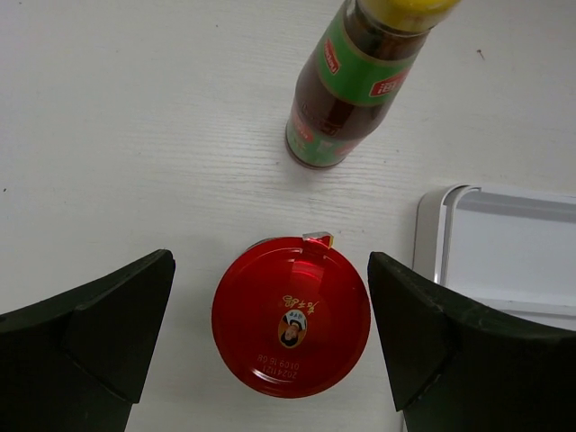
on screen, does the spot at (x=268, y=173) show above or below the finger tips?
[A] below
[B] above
B
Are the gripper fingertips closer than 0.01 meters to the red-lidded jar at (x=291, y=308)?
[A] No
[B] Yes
A
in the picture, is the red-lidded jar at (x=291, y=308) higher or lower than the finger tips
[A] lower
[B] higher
A
